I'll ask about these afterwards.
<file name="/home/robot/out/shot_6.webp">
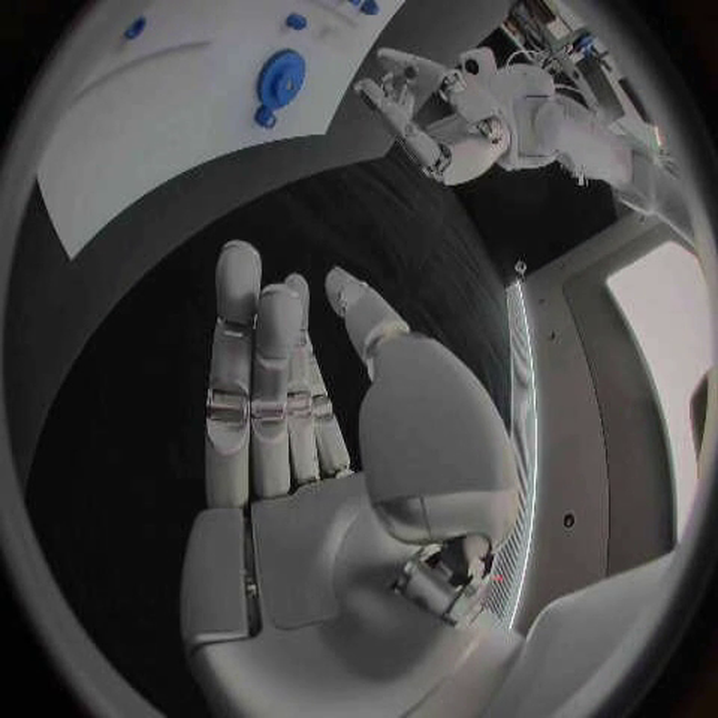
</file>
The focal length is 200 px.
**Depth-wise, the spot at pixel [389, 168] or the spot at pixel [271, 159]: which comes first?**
spot at pixel [271, 159]

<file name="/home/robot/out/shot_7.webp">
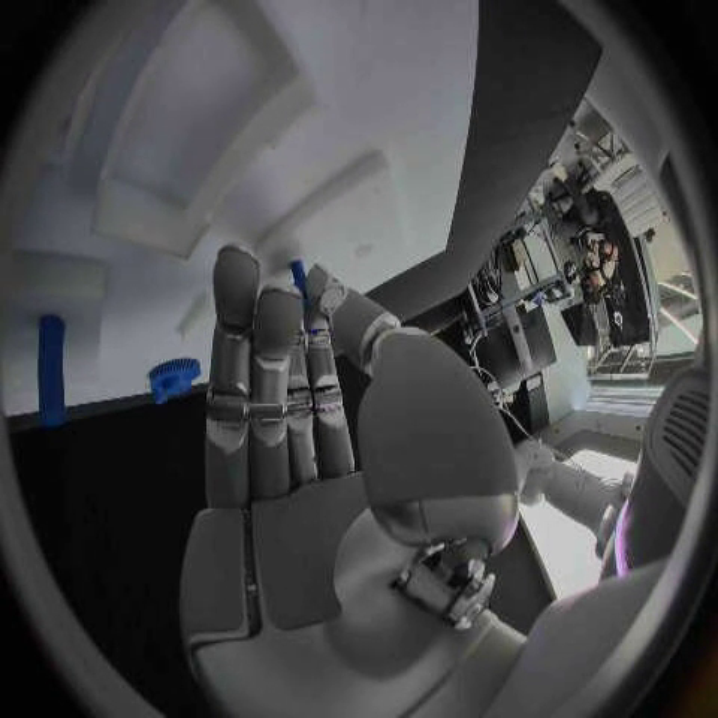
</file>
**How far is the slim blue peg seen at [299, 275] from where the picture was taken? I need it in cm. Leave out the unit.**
11.8

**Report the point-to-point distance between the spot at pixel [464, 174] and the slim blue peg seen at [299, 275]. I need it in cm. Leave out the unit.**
12.8

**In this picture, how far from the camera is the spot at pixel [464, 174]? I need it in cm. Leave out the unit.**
10.5

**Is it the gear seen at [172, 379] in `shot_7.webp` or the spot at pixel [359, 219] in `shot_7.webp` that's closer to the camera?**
spot at pixel [359, 219] in `shot_7.webp`

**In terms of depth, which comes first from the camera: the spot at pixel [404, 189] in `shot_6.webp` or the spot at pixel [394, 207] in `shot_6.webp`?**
spot at pixel [394, 207] in `shot_6.webp`

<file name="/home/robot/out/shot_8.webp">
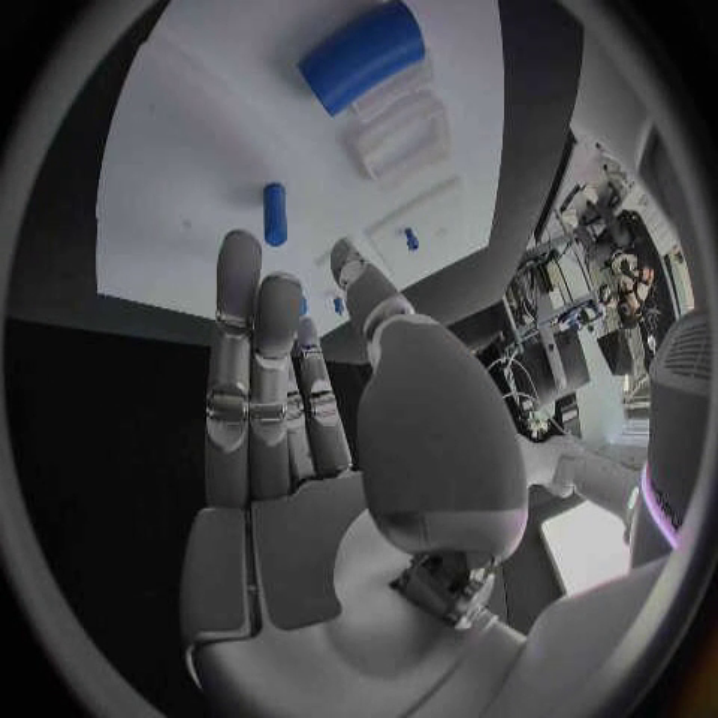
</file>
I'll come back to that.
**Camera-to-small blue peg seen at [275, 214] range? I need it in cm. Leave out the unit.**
11.3

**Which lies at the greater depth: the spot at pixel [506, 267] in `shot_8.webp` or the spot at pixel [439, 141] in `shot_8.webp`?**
spot at pixel [506, 267] in `shot_8.webp`

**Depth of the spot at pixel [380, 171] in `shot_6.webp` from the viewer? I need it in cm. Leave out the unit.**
109.3

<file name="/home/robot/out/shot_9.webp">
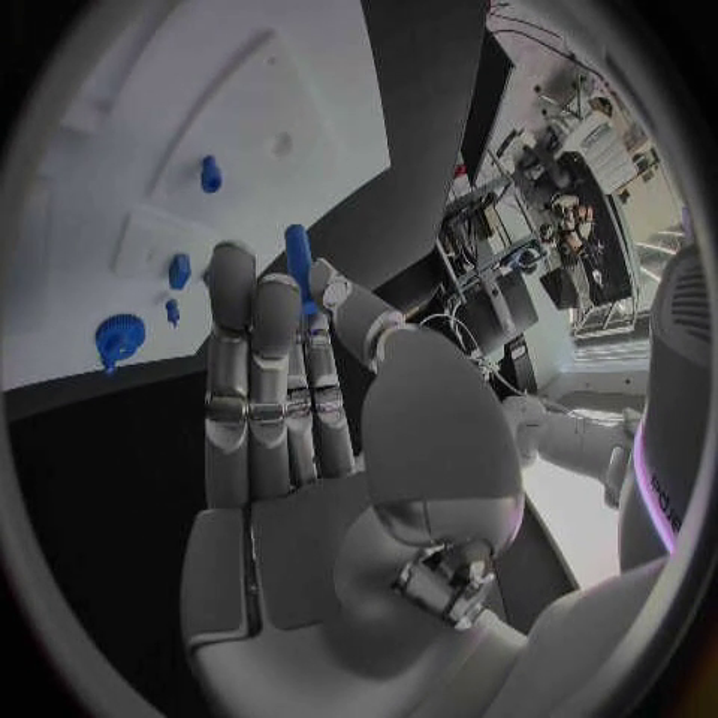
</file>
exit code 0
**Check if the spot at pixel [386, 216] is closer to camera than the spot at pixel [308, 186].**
no

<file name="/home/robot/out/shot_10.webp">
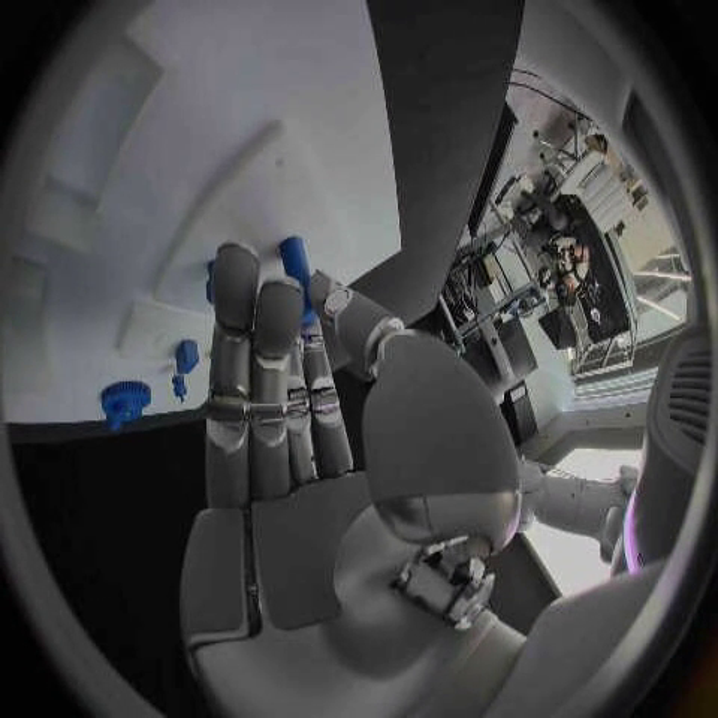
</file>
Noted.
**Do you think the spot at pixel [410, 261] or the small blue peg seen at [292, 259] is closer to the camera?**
small blue peg seen at [292, 259]

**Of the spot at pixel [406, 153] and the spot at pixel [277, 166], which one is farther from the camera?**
spot at pixel [406, 153]

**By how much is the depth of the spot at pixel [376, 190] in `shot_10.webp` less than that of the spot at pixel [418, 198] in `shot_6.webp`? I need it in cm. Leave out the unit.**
119.1

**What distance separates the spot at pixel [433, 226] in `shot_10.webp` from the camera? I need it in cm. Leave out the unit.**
19.6

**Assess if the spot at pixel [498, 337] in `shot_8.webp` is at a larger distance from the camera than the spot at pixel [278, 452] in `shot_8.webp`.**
yes

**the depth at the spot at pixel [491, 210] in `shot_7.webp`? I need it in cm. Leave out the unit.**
15.7

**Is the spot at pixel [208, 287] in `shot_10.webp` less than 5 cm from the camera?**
no

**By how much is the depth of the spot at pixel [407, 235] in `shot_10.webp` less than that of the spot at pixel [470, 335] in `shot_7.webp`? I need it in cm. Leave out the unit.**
112.7

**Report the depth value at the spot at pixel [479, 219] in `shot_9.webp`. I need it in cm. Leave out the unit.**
100.3

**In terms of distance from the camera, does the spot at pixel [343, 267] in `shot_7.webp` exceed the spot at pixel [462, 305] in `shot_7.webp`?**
no

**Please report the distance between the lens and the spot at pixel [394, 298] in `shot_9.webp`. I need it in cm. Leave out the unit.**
133.1

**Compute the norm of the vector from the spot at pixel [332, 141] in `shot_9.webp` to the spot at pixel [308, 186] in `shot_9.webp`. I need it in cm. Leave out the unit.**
4.2

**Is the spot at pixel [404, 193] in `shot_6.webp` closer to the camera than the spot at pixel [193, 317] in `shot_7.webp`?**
no

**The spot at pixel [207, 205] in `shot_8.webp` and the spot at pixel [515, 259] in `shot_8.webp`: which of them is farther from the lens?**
spot at pixel [515, 259] in `shot_8.webp`

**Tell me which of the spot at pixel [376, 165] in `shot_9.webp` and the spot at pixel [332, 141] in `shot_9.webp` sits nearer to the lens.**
spot at pixel [332, 141] in `shot_9.webp`

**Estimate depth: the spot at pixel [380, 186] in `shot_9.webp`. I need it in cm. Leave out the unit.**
21.1

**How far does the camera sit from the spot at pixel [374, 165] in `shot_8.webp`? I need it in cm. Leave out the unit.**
13.3

